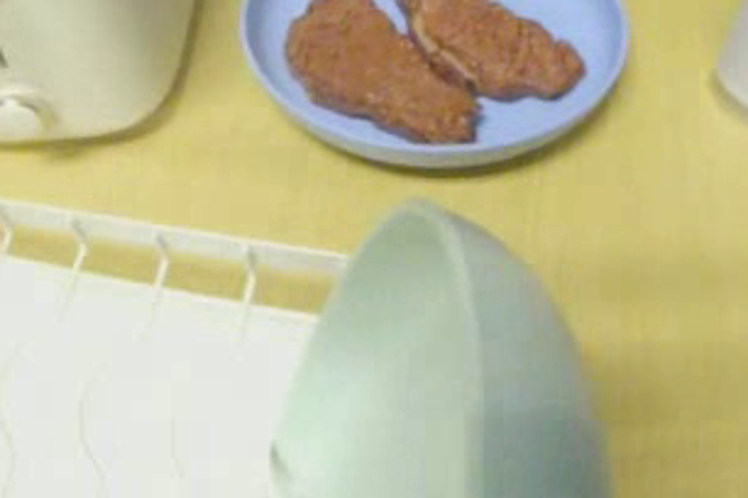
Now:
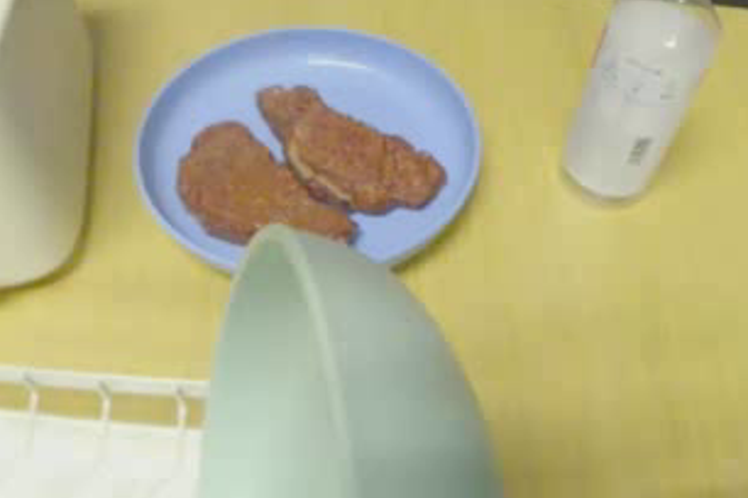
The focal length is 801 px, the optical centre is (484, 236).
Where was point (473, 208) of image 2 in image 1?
[611, 106]
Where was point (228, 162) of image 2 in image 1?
[344, 28]
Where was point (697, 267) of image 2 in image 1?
out of view
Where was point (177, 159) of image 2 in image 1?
[289, 21]
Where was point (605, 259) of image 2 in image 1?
out of view
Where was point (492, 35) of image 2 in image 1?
out of view
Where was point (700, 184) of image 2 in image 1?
out of view
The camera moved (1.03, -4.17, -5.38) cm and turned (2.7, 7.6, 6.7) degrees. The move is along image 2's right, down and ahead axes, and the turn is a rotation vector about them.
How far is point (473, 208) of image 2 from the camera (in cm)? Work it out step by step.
Same point in image 1: (611, 106)
Lens distortion: too large to triangulate
Estimated depth: about 46.9 cm
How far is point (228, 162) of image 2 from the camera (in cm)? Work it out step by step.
Same point in image 1: (344, 28)
Lens distortion: too large to triangulate
Estimated depth: about 44.8 cm
